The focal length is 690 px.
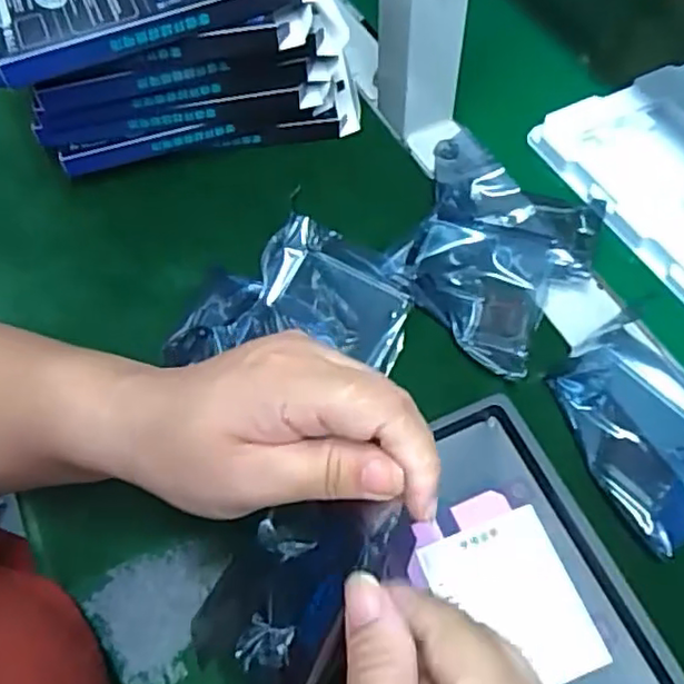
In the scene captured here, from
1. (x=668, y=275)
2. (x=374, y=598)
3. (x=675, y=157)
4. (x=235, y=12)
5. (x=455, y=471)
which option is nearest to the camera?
(x=374, y=598)

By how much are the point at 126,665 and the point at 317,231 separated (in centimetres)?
23.9

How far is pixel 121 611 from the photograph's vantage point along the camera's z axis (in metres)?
0.319

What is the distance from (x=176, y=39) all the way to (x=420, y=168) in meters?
0.177

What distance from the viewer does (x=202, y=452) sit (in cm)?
22.4

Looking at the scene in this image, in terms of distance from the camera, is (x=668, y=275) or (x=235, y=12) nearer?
(x=235, y=12)

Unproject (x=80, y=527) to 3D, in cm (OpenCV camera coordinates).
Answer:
(-12.8, 9.0, 34.2)

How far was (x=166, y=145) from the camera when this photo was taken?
0.445 meters

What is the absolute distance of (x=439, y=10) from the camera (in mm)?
402

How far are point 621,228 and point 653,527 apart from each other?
0.189 meters

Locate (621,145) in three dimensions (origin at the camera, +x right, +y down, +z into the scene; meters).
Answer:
(0.197, -0.140, 0.478)

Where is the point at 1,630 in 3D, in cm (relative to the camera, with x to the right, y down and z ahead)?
(-11.8, 9.9, 24.4)

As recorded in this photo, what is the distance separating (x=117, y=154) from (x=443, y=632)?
1.176 feet

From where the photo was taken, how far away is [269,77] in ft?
1.379

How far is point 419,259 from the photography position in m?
0.402

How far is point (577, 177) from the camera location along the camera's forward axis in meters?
0.450

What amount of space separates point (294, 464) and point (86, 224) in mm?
290

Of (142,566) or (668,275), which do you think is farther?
(668,275)

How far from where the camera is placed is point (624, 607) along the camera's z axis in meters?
0.287

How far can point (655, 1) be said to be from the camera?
3.773ft

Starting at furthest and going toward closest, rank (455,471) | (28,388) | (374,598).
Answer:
(455,471)
(28,388)
(374,598)

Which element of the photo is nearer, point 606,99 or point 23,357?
point 23,357

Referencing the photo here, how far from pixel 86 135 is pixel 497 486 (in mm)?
321
